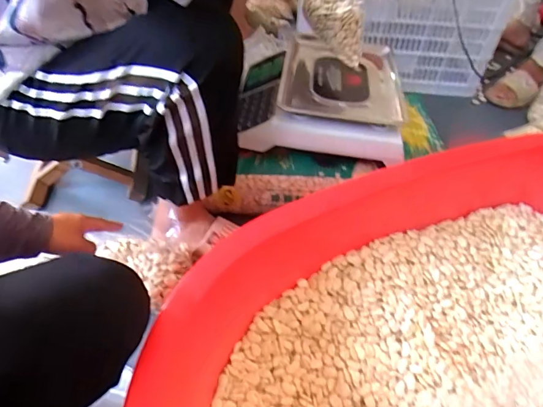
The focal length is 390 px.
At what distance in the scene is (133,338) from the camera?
1.365 feet

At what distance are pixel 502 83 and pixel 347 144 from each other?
2.483 feet

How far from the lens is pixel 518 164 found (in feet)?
2.293

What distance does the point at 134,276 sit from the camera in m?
0.435

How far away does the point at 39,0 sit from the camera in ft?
1.724

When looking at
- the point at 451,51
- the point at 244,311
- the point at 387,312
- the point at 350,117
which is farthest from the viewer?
the point at 451,51

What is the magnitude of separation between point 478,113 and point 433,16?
32.8cm

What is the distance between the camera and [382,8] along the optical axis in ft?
3.489

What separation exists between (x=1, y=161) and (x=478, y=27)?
1307mm

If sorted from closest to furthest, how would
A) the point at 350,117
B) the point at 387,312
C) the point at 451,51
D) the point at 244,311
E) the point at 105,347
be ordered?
the point at 105,347
the point at 244,311
the point at 387,312
the point at 350,117
the point at 451,51

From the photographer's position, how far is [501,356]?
64.7 centimetres

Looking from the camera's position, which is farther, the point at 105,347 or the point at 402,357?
the point at 402,357

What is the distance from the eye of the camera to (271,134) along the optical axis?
73.1 cm

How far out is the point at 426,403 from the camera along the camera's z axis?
22.25 inches

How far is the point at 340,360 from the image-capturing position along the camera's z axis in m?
0.601

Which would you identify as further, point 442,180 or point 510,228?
point 510,228

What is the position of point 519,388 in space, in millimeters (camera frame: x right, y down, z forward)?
(382, 284, 601)

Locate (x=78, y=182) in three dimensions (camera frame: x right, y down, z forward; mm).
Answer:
(-450, -49, 910)

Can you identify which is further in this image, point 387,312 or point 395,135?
point 395,135

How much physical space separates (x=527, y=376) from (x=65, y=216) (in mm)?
735

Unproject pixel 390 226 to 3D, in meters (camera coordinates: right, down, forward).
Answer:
(0.209, 0.040, 0.683)

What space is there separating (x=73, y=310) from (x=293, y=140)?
1.553 feet

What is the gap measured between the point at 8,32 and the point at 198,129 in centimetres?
28.4
